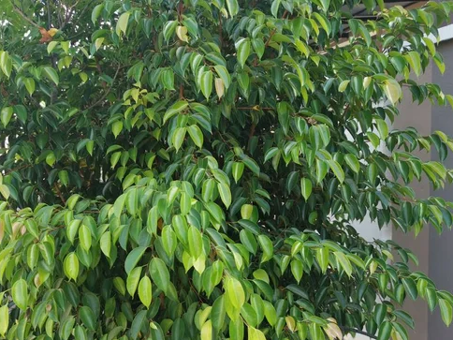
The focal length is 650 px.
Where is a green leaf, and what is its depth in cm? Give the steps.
Location: (159, 273)
Edges: (153, 258), (167, 291)
Size in the image = √((167 − 153)² + (291 − 258)²) = 36 px
Actual size ≈ 6.7 cm
Distance = focal length × actual size ÷ size in the image = 650 × 6.7 ÷ 36 = 121.0 cm
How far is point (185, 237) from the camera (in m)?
1.15
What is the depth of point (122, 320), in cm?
147.1
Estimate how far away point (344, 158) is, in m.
1.42
